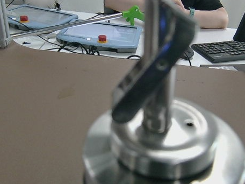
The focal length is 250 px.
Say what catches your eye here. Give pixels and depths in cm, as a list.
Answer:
- keyboard (240, 50): 94.5 cm

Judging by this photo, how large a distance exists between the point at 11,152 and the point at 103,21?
82.9 centimetres

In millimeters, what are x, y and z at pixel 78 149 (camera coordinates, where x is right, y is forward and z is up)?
(-63, 359, -83)

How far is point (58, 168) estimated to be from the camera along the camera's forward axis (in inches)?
12.98

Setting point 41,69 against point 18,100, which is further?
point 41,69

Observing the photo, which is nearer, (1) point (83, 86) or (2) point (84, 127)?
(2) point (84, 127)

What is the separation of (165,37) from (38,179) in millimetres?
264

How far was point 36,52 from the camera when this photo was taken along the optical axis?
601 millimetres

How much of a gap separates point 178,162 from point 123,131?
3.8cm

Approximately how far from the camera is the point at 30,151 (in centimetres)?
35.0

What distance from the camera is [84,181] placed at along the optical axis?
15.7 centimetres

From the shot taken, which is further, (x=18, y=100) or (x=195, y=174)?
(x=18, y=100)

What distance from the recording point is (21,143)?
361mm

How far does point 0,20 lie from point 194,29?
54.7 centimetres

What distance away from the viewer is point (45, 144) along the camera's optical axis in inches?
14.31

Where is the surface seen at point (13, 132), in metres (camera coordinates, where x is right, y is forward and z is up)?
(-0.164, 0.378, -0.061)

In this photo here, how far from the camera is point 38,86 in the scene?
1.586ft

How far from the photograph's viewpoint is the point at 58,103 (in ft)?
1.456
